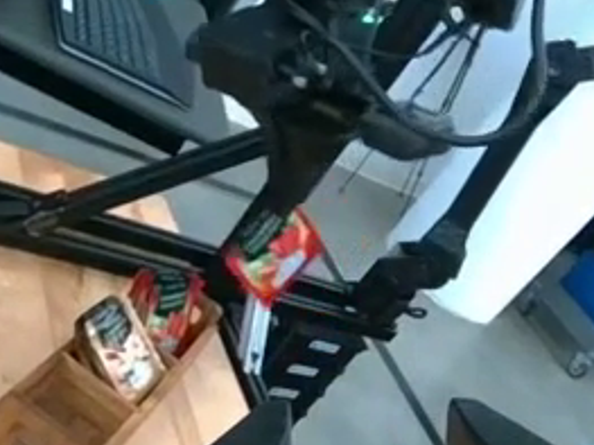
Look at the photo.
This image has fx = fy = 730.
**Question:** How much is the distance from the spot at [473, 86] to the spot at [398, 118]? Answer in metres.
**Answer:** 3.567 m.

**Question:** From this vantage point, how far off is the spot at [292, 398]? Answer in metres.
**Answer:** 0.927 m.

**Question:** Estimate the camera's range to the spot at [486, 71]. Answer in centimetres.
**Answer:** 376.9 cm.

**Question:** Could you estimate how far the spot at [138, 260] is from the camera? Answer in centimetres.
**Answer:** 72.5 cm.

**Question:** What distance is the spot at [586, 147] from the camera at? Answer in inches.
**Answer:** 130.0 in.

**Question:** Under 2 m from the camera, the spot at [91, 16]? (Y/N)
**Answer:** Y.

